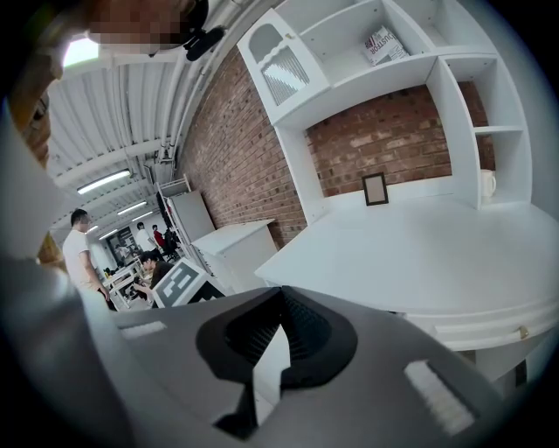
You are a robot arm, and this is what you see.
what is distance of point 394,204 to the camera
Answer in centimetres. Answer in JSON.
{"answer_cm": 47.9}
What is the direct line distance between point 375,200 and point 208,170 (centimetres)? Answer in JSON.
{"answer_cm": 198.5}
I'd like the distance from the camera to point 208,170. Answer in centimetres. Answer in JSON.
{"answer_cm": 169.2}
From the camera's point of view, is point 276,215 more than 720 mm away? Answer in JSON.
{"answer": true}
